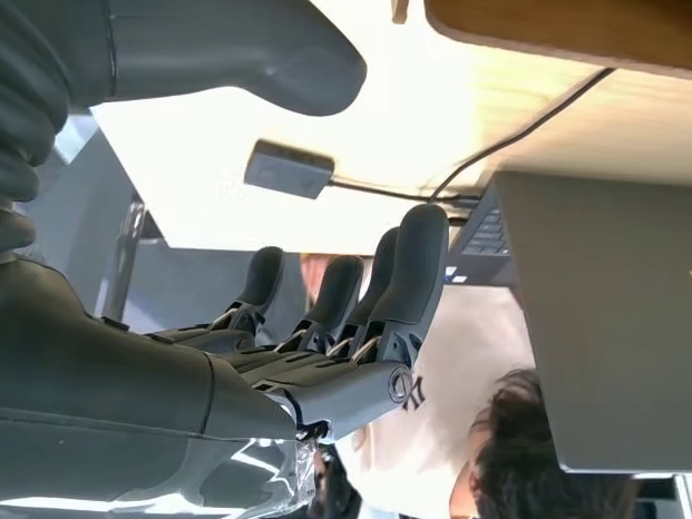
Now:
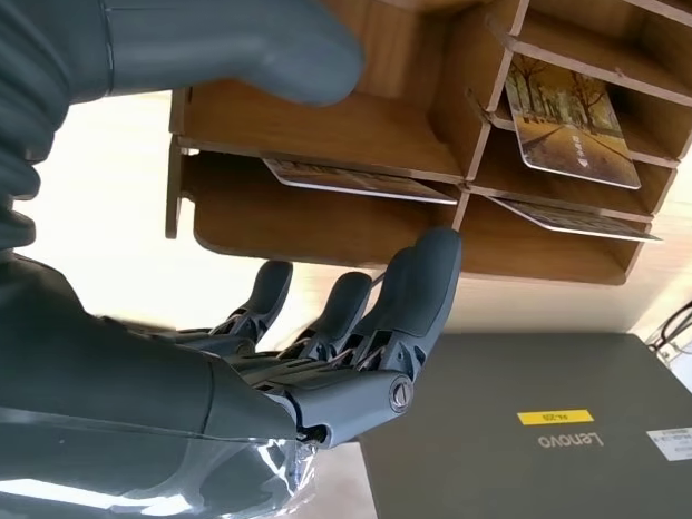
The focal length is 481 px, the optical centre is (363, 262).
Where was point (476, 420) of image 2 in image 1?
[642, 273]
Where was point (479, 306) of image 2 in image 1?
[663, 152]
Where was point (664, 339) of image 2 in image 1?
out of view
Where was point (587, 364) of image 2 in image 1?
out of view
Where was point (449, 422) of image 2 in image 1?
[612, 272]
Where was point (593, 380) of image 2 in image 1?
out of view
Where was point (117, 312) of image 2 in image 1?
[281, 137]
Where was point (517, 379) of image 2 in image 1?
out of view
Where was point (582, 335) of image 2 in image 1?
out of view
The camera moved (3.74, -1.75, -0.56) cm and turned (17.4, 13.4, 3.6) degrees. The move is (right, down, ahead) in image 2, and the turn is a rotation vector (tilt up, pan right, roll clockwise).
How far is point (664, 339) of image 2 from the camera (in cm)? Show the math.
Match in image 1: out of view, so can't triangulate
Estimated depth ≈ 58.5 cm
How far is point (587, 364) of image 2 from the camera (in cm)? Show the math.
Match in image 1: out of view, so can't triangulate
Estimated depth ≈ 50.1 cm
